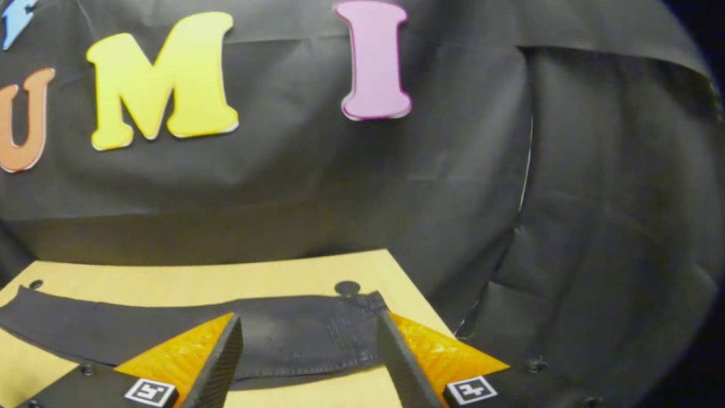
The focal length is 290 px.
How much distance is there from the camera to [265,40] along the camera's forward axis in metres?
0.501

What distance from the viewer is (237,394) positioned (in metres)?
0.311

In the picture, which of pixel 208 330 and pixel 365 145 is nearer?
pixel 208 330

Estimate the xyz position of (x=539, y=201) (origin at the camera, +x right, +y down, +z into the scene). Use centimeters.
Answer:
(56.5, -0.6, 78.7)

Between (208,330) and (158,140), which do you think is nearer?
(208,330)

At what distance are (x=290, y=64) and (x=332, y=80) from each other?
98 millimetres

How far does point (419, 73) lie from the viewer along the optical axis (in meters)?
0.618

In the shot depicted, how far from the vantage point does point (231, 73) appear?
0.502m

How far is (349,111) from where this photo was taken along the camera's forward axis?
596 mm

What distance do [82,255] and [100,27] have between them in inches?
27.39

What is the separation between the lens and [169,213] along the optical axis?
1.811 feet

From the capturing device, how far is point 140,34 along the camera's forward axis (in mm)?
393

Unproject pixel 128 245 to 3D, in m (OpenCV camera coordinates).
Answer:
(-0.574, 0.123, 0.537)

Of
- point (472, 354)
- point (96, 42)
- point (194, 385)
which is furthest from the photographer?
point (96, 42)

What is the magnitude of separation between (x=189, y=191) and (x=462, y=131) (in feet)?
2.227

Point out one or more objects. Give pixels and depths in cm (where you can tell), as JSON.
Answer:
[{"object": "cloth wall", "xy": [583, 185]}, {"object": "jeans", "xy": [164, 333], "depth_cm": 37.5}]

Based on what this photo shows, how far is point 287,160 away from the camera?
59.8 cm

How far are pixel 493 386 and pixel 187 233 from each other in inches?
27.04
